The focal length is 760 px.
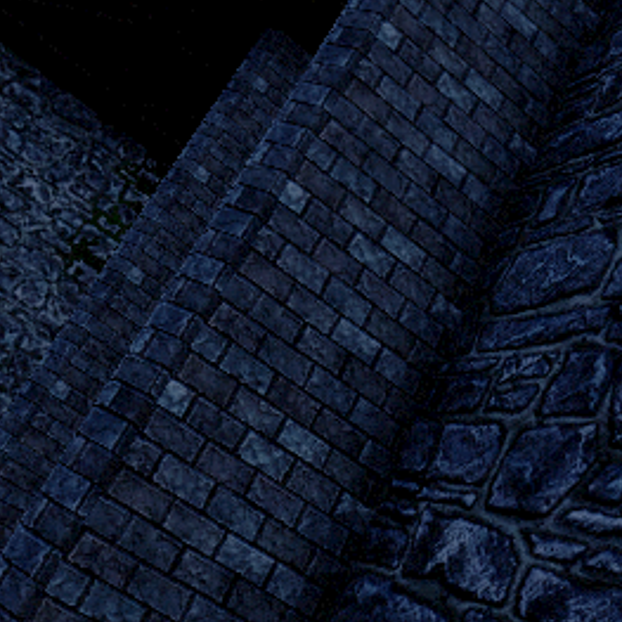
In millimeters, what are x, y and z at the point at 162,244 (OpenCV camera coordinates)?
(-1760, -802, 8684)

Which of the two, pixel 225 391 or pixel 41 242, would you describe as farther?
pixel 41 242

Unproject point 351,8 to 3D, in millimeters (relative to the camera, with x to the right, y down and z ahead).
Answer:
(290, -2275, 5493)

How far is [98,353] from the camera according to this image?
8.25 m

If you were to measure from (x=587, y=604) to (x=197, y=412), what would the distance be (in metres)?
2.21

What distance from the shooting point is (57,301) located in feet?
46.0

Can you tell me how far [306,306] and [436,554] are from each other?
162cm

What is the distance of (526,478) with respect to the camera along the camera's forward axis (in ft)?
13.4

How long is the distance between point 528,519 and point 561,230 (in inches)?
79.3

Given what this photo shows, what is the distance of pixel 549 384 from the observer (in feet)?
14.2

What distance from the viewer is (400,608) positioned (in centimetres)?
429

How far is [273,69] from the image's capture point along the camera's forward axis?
31.4 feet

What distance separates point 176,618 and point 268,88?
691 cm

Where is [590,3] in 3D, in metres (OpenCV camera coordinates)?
(2.34, -2.63, 6.39)

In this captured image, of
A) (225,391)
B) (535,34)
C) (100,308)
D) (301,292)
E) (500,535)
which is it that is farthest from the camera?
(100,308)

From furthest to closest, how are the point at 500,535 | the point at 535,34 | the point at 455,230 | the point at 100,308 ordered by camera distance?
the point at 100,308, the point at 535,34, the point at 455,230, the point at 500,535

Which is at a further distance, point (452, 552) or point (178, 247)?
point (178, 247)

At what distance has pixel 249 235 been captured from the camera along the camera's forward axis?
479 cm

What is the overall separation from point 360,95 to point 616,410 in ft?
8.71

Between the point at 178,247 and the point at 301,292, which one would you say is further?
the point at 178,247

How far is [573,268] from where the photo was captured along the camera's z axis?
4751 millimetres

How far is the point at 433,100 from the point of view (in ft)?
18.1

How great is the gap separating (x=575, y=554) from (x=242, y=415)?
1.95 meters
